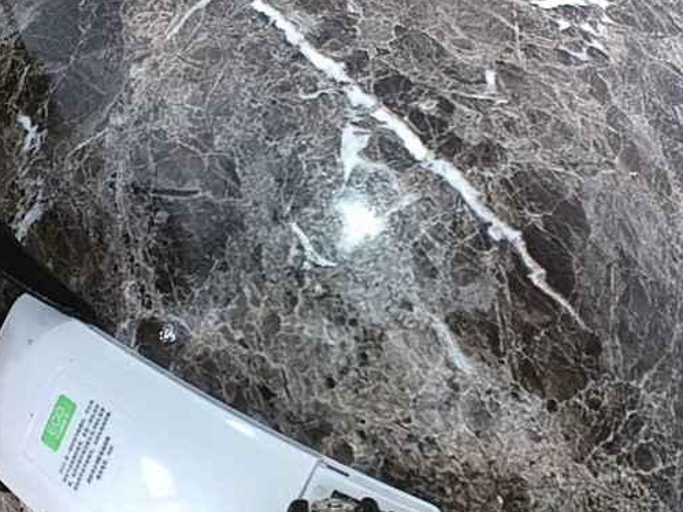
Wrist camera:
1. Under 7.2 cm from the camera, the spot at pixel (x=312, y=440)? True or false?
false
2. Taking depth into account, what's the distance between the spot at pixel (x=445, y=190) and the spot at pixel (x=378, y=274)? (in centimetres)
It comes to 3 cm.
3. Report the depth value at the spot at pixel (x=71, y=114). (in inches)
Its depth is about 7 in.
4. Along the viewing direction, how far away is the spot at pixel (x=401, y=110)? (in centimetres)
It's 15 cm away.
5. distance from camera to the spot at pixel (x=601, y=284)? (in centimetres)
Depth: 12 cm.
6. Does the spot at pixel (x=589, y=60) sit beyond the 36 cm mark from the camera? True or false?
false
